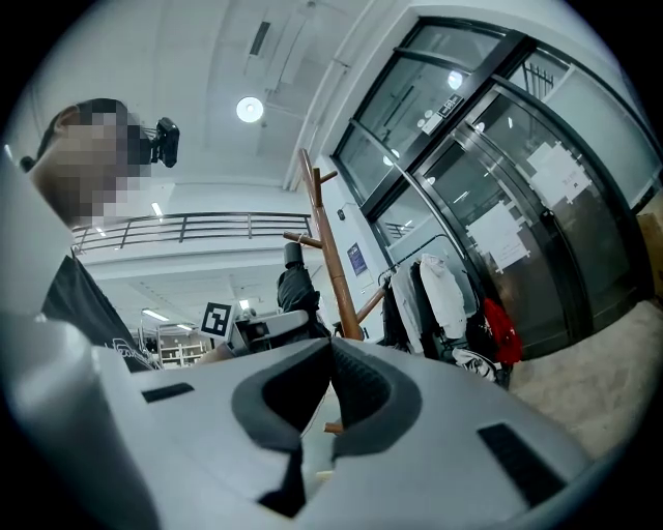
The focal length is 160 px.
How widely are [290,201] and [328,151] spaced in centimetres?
141.6

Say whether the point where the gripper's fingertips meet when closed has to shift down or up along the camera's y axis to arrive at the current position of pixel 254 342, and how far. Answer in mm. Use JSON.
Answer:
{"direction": "down", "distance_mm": 75}

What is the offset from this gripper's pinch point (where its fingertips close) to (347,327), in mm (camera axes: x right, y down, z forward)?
(35, 61, 157)

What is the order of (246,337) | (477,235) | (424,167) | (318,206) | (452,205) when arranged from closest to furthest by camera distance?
(246,337)
(318,206)
(477,235)
(452,205)
(424,167)

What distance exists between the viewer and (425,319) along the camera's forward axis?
1.123 meters

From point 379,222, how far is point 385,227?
0.490ft

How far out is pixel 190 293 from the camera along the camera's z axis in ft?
8.948

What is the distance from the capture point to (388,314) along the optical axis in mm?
1457

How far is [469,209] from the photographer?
120.5 centimetres

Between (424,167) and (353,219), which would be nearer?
(424,167)

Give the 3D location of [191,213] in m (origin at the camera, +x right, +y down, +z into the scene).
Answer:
(-2.614, -0.920, 2.261)

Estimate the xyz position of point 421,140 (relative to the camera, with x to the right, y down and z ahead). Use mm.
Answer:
(1039, -1433, 1398)

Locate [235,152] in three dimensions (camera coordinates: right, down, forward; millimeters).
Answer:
(-2229, -2567, 2850)

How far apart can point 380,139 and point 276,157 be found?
8.482ft

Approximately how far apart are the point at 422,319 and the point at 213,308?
4.543ft

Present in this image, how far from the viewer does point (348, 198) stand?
2.438 meters

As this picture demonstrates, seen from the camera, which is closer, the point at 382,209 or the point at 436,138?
the point at 436,138

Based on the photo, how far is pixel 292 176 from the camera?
3.371 m

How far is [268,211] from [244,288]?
1851mm

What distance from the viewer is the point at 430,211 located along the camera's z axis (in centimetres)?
159.5

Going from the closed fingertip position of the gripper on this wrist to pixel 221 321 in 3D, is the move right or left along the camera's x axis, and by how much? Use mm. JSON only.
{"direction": "left", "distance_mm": 169}

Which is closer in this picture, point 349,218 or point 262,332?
point 262,332

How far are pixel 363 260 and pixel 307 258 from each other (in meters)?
1.058

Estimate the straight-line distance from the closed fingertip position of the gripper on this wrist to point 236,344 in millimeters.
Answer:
182

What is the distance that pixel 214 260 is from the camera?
2035 mm

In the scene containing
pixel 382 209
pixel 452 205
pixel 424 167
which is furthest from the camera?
pixel 382 209

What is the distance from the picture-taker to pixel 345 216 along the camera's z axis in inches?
93.34
